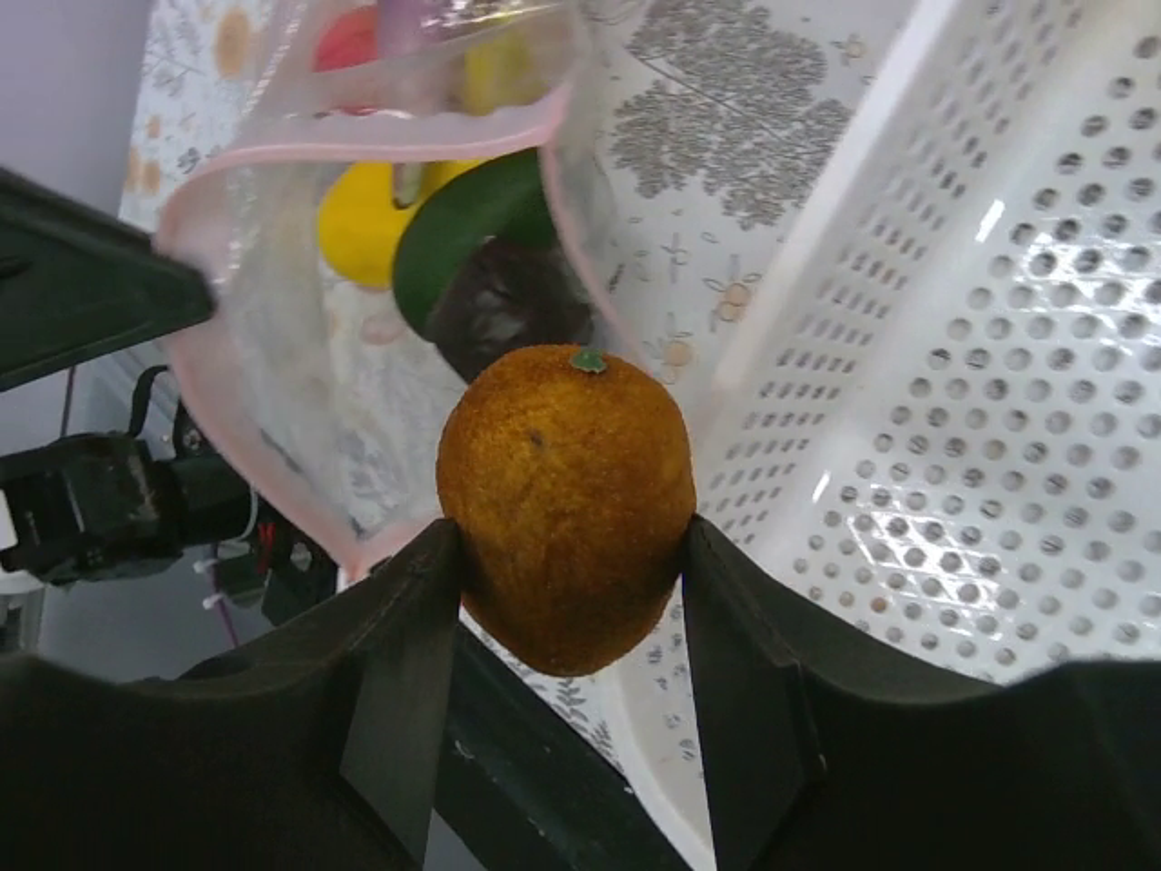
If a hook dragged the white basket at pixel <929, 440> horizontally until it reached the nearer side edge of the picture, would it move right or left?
Right
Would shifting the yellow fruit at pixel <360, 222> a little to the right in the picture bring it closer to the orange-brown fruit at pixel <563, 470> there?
Yes
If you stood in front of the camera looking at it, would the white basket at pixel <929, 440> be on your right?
No
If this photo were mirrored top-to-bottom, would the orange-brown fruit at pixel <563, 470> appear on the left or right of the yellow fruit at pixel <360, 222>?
Right
